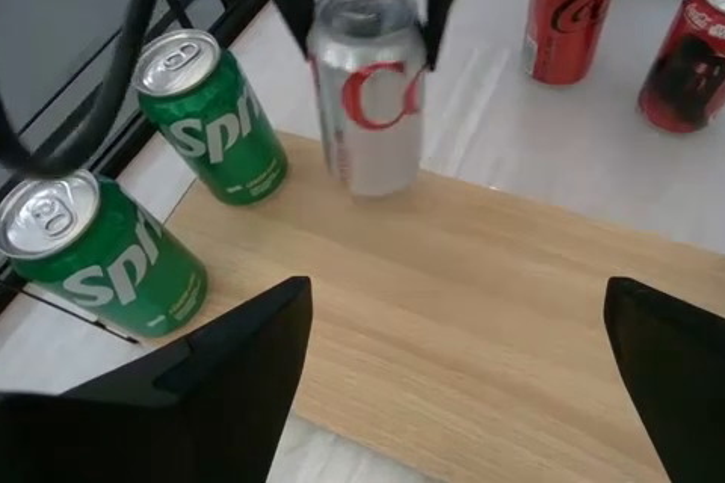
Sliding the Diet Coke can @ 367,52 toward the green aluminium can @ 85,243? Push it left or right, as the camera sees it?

left

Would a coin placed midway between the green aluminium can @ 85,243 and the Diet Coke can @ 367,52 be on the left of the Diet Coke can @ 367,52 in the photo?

yes

